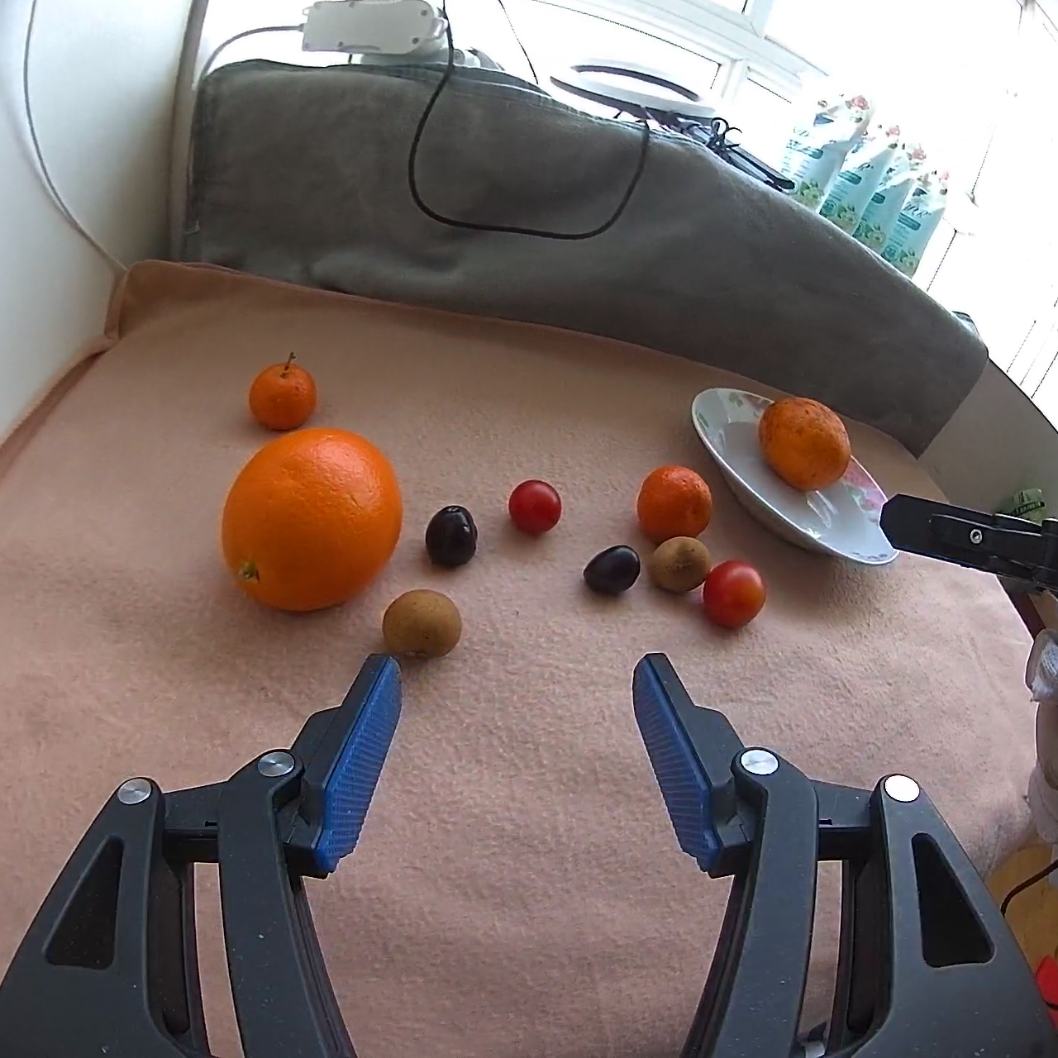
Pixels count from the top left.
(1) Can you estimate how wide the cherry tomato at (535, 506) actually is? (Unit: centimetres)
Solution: 2.5 centimetres
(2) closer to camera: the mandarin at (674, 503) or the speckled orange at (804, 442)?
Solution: the mandarin
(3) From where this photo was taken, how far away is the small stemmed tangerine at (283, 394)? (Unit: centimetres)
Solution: 23.3 centimetres
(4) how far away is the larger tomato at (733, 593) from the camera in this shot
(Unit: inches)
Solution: 8.5 inches
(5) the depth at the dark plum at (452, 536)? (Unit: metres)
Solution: 0.208 metres
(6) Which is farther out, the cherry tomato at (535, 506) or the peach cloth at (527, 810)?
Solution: the cherry tomato
